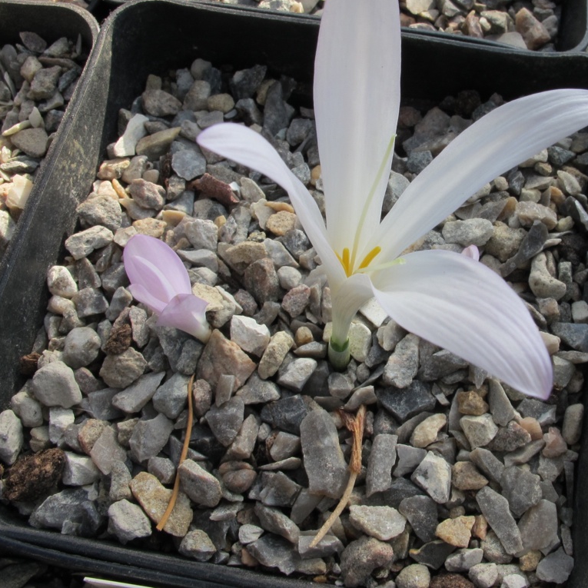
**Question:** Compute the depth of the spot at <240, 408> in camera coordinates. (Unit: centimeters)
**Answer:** 20.0 cm

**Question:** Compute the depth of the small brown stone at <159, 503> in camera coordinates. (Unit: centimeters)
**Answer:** 19.2 cm

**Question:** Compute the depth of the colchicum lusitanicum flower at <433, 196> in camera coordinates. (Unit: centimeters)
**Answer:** 18.3 cm

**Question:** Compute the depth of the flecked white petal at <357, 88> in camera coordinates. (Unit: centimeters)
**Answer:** 18.3 cm

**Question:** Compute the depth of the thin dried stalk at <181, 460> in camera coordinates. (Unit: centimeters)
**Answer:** 19.6 cm

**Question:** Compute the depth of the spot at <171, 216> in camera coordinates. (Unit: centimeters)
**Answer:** 22.7 cm

